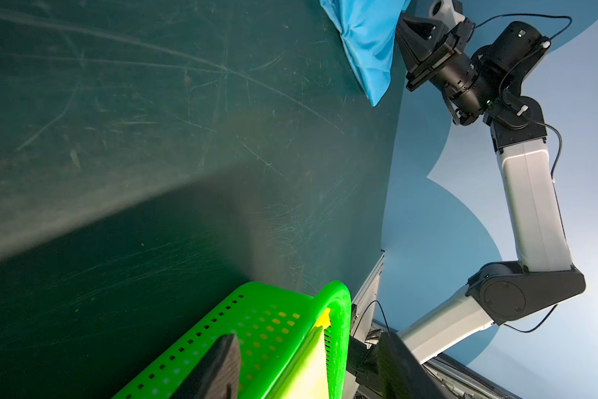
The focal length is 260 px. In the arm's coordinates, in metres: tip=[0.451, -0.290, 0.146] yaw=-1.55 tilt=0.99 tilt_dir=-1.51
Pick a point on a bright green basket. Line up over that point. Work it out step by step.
Bright green basket: pixel (265, 311)
Where the gripper would land: (139, 216)
Offset right in the image ~ 0.051 m
Offset up in the image ~ -0.097 m
Image right, in the arm's axes = (cos(yaw), sin(yaw)) = (cos(-1.55), sin(-1.55)) = (0.021, -1.000)
Image up, in the arm's axes = (-sin(yaw), cos(yaw)) = (1.000, 0.021)
Move = offset right * image right + offset up * image up = 0.051 * (0.021, -1.000) + (-0.097) * (1.000, 0.021) = (-0.096, -0.053) m
Target = tip + move = (0.451, -0.290) + (-0.096, -0.053) = (0.355, -0.343) m
Length of the move = sqrt((-0.096)**2 + (-0.053)**2) = 0.110 m
Lined up to begin with (within 0.02 m)? 0.110 >= 0.02, so no
